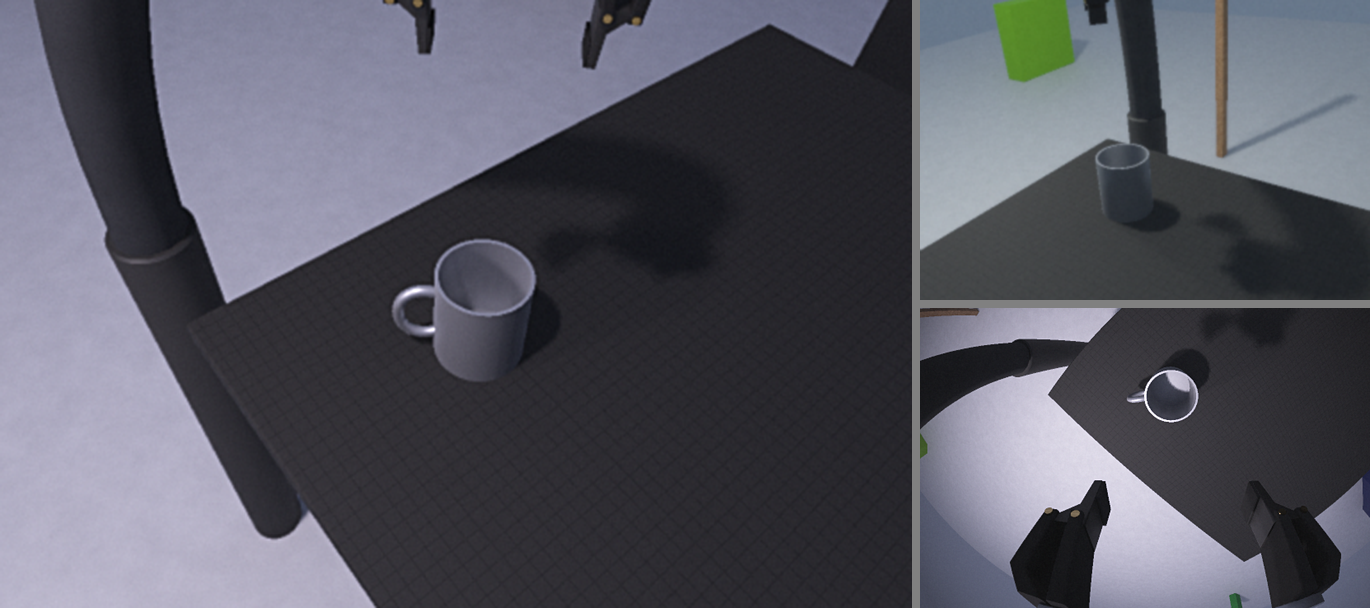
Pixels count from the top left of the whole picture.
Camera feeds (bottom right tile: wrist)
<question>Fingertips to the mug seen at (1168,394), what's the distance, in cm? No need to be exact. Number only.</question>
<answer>31</answer>
